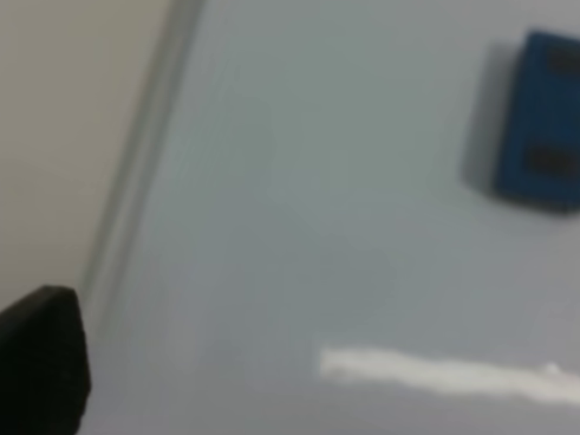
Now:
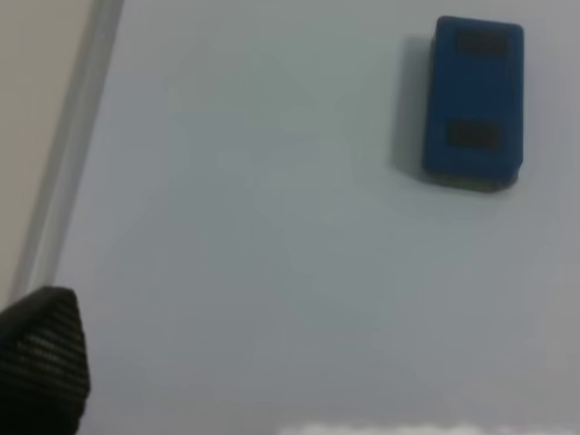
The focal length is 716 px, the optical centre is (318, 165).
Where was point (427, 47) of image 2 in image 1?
[512, 58]
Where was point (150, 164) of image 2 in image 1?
[227, 157]
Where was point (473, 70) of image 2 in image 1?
[558, 91]
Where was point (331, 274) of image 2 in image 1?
[393, 285]
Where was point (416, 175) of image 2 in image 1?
[487, 193]
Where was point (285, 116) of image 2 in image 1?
[361, 119]
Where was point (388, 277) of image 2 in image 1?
[449, 294]
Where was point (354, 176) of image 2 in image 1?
[425, 188]
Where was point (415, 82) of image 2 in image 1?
[496, 93]
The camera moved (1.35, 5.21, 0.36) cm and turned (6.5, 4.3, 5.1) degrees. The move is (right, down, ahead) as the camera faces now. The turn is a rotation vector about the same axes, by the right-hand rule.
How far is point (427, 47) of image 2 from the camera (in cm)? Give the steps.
Match in image 1: (512, 58)
Lens distortion: small
Without the rotation = (512, 58) rotated by (-6.5, -4.3, -5.1) degrees = (447, 127)
Shift in y = 127 - 47 = 80 px
Pixels from centre = 127 - 165 = -38 px
Depth = (focal length * move down - pixels from centre * move ahead) / shift = (716 * 5.21 - (-38) * 0.36) / 80 = (3730.36 - (-13.68)) / 80 = 3744.04 / 80 = 46.8 cm
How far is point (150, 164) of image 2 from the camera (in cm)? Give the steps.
Match in image 1: (227, 157)
Lens distortion: small
Without the rotation = (227, 157) rotated by (-6.5, -4.3, -5.1) degrees = (174, 250)
Shift in y = 250 - 164 = 86 px
Pixels from centre = 250 - 165 = 85 px
Depth = (focal length * move down - pixels from centre * move ahead) / shift = (716 * 5.21 - 85 * 0.36) / 86 = (3730.36 - 30.6) / 86 = 3699.76 / 86 = 43.0 cm
